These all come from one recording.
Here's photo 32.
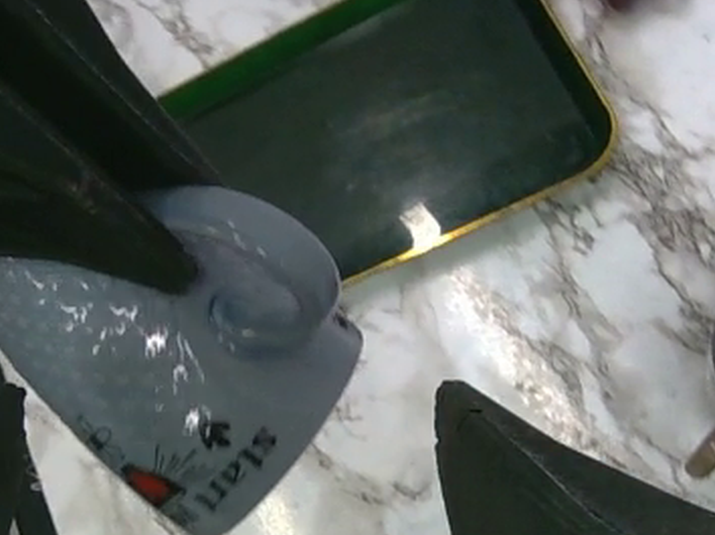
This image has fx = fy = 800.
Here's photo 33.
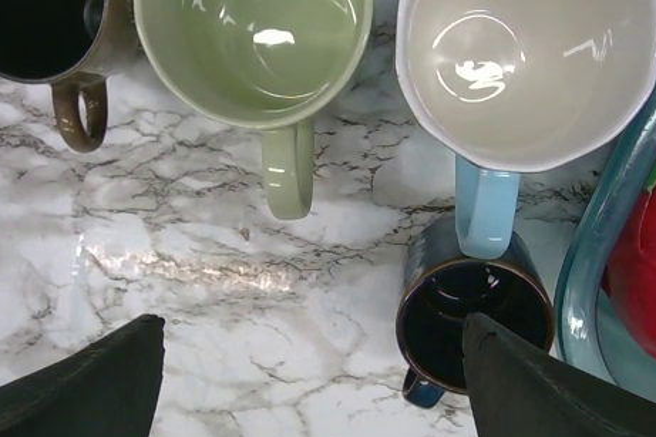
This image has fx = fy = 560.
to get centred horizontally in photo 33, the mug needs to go left.
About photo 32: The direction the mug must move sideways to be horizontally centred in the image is right.
